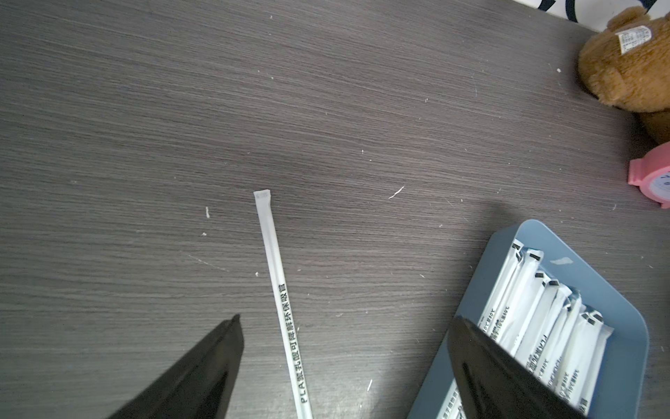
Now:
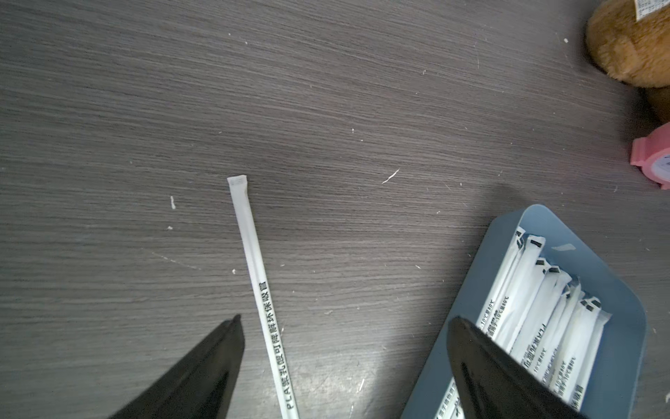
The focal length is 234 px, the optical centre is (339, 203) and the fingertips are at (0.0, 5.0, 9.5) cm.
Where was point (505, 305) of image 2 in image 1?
[505, 314]
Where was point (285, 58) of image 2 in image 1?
[305, 90]
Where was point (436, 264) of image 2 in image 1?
[439, 274]
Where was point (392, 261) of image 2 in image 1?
[398, 269]
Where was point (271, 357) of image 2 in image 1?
[288, 354]
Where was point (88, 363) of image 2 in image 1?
[132, 349]
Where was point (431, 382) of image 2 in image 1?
[435, 386]
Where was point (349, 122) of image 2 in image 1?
[359, 144]
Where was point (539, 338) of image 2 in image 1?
[541, 349]
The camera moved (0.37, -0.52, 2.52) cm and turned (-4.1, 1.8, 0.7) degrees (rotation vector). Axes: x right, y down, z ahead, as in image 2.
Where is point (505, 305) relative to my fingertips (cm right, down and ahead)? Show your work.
Match in image 1: (505, 314)
Lens distortion: small
Corrected for the turn = (505, 314) rotated by (4.1, -1.8, -0.7) degrees = (491, 290)
Parallax in y = 290 - 305 = -15 px
Pixels from centre = 290 - 203 = 87 px
Depth = (focal length · move down - pixels from centre · move ahead) / parallax = (234 · (-0.52) - 87 · 2.52) / (-15) = (-121.68 - 219.24) / (-15) = -340.92 / (-15) = 22.7 cm
Right of the camera ≈ 16.1 cm
Down from the camera ≈ 9.3 cm
Offset = (right, down, depth) - fingertips = (16.1, 9.3, 22.7) - (0.0, 5.0, 9.5) = (16.1, 4.3, 13.2) cm
Between the fingers? no
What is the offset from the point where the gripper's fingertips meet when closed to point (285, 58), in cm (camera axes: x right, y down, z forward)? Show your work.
Match in image 1: (305, 90)
Lens distortion: small
Corrected for the turn = (305, 90) rotated by (4.1, -1.8, -0.7) degrees = (294, 68)
Parallax in y = 68 - 58 = 10 px
Pixels from centre = 68 - 203 = -135 px
Depth = (focal length · move down - pixels from centre · move ahead) / parallax = (234 · (-0.52) - (-135) · 2.52) / 10 = (-121.68 - (-340.2)) / 10 = 218.52 / 10 = 21.9 cm
Right of the camera ≈ -5.0 cm
Down from the camera ≈ -12.7 cm
Offset = (right, down, depth) - fingertips = (-5.0, -12.7, 21.9) - (0.0, 5.0, 9.5) = (-5.0, -17.7, 12.4) cm
Between the fingers? no
